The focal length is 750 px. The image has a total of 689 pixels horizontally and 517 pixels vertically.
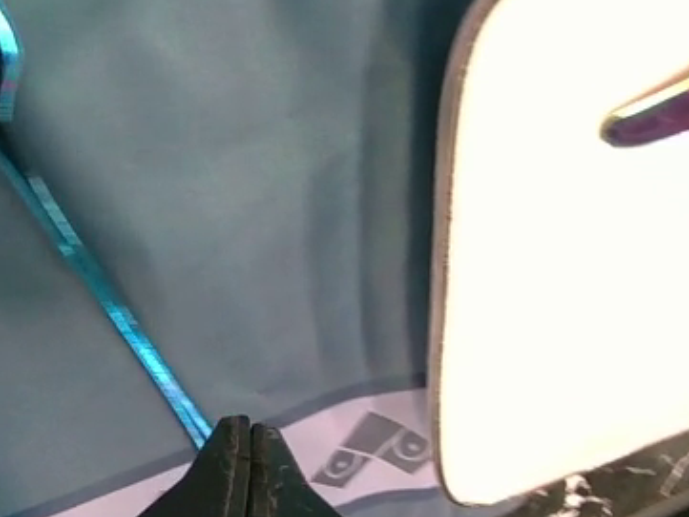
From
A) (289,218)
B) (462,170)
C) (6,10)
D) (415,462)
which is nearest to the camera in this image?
(6,10)

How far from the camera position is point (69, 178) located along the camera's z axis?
150mm

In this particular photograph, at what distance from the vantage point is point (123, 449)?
0.19 metres

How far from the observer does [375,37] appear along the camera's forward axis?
16.4 cm

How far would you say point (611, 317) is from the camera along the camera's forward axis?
0.22m

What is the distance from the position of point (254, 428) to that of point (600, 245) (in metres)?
0.12

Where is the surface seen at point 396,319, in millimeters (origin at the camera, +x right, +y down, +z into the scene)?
(14, 17, 209)

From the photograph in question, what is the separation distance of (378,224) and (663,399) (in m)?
0.11

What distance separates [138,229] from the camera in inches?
6.38

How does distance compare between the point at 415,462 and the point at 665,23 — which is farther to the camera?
the point at 415,462

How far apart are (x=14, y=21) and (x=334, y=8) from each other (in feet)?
0.20

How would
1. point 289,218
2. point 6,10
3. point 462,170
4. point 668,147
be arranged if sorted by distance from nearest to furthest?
point 6,10, point 462,170, point 289,218, point 668,147

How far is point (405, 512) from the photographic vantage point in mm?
253

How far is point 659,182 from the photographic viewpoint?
21.0 cm

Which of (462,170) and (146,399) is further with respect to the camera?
(146,399)

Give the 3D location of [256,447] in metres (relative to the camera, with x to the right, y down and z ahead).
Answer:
(-0.015, 0.032, 0.122)

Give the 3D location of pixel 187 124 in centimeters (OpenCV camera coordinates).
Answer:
(-3.3, -2.7, 15.6)

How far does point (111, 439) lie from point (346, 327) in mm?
70

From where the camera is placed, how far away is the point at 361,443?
0.755 ft

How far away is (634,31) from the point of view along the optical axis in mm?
178

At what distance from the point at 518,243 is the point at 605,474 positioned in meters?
0.16

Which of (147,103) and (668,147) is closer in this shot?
(147,103)
